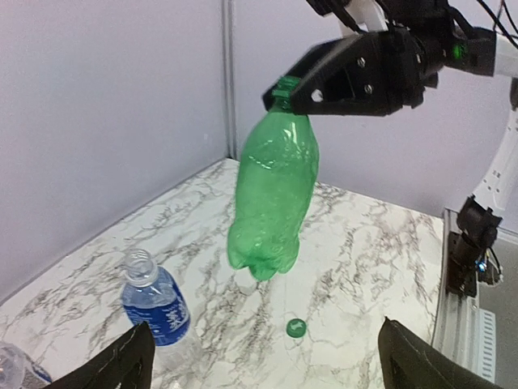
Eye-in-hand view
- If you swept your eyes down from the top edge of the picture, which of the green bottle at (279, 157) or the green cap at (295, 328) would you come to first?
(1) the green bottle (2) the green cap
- (1) the green bottle
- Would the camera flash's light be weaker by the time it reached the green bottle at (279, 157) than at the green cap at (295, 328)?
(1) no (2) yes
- (1) no
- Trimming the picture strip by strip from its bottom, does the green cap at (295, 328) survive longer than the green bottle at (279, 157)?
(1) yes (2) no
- (2) no
